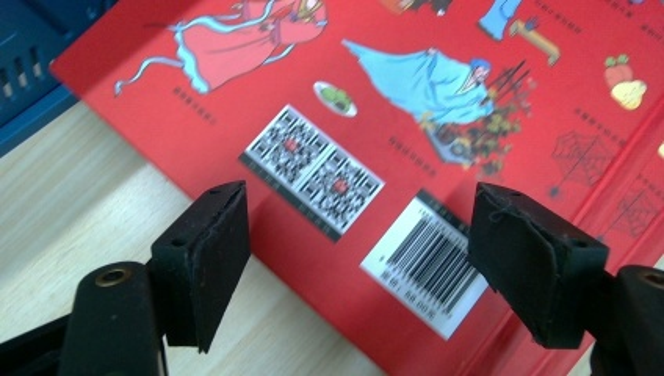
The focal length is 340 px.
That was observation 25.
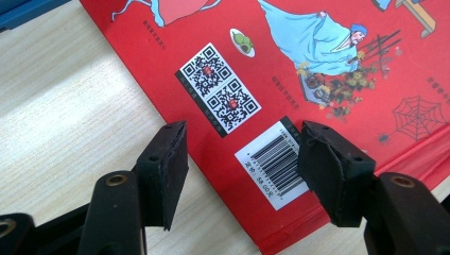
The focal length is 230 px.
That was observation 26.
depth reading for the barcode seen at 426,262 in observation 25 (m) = 0.103
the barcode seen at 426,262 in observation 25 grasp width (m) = 0.034
